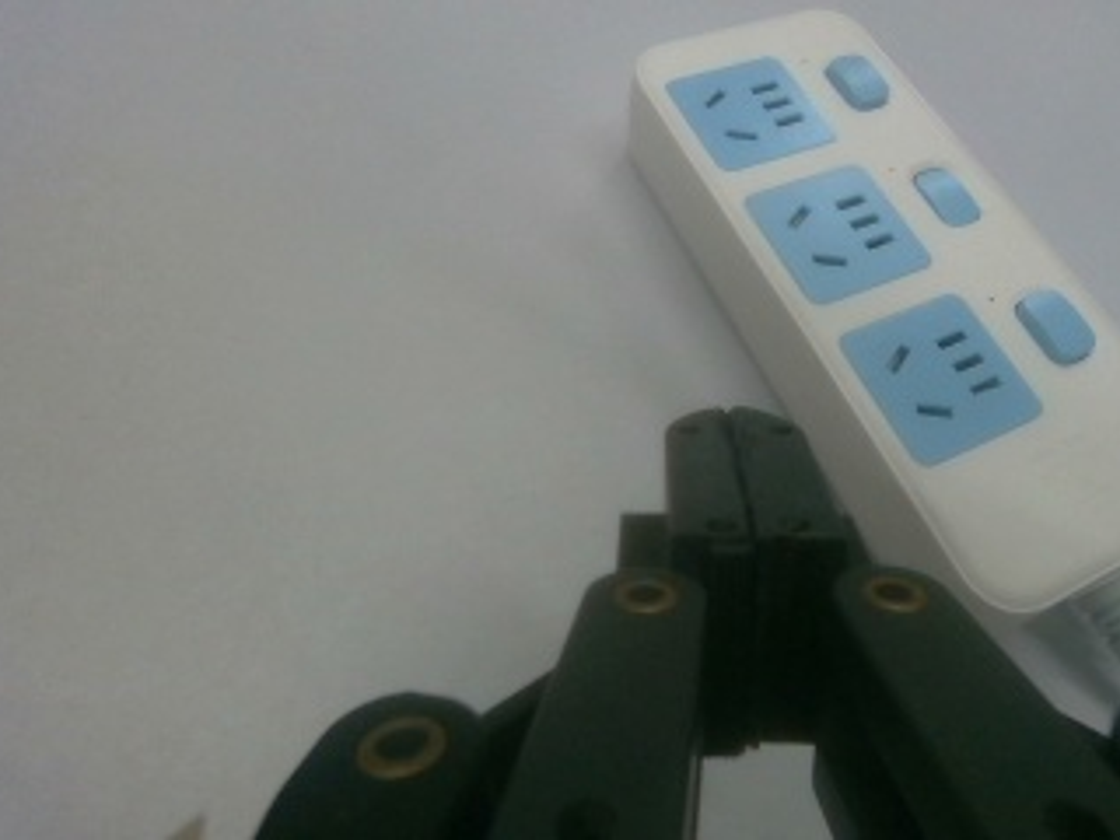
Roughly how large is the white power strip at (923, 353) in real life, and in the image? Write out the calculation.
True size ≈ 16.2 cm
Endpoints: (669, 48), (1108, 575)
Size in the image = sqrt((1108 - 669)^2 + (575 - 48)^2) = 686 px
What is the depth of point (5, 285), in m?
0.180
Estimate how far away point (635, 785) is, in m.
0.051
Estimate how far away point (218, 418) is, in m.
0.171
